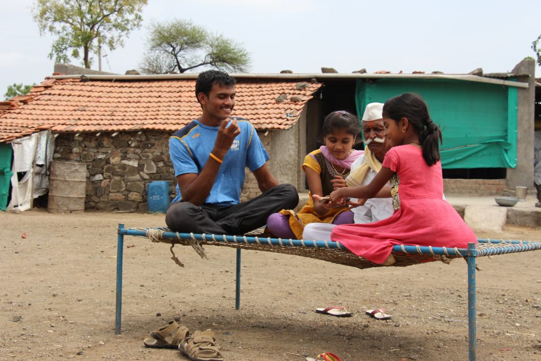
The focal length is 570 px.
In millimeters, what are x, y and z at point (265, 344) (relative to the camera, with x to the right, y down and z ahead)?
(-32, 1016, 3553)

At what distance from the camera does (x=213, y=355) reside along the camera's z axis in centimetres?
313

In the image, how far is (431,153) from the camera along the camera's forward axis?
3027 mm

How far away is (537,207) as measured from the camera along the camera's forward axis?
10.3m

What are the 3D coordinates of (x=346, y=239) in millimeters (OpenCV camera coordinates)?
(410, 316, 3084)

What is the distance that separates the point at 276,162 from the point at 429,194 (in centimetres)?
935

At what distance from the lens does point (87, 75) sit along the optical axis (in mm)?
14492

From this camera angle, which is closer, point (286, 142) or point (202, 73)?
point (202, 73)

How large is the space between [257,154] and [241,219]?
558mm

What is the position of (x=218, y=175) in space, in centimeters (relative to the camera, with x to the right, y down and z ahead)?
(-36, -4, 396)

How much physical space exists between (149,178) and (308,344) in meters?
9.53

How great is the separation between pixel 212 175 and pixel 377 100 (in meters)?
9.96

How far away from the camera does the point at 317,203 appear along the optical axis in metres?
3.61

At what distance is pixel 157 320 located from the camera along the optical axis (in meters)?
4.16

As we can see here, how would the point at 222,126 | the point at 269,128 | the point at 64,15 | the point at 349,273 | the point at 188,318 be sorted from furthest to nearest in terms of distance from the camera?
the point at 64,15 → the point at 269,128 → the point at 349,273 → the point at 188,318 → the point at 222,126

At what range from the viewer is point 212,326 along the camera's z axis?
13.0 ft

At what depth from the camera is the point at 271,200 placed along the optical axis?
3793 millimetres

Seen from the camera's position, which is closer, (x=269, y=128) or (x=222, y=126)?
(x=222, y=126)

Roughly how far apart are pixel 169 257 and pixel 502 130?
29.3ft

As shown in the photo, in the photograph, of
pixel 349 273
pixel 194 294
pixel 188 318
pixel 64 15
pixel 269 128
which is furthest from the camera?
pixel 64 15

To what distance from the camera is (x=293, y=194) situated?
12.6 feet

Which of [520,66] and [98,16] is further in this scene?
[98,16]

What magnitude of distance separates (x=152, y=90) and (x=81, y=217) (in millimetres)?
4019
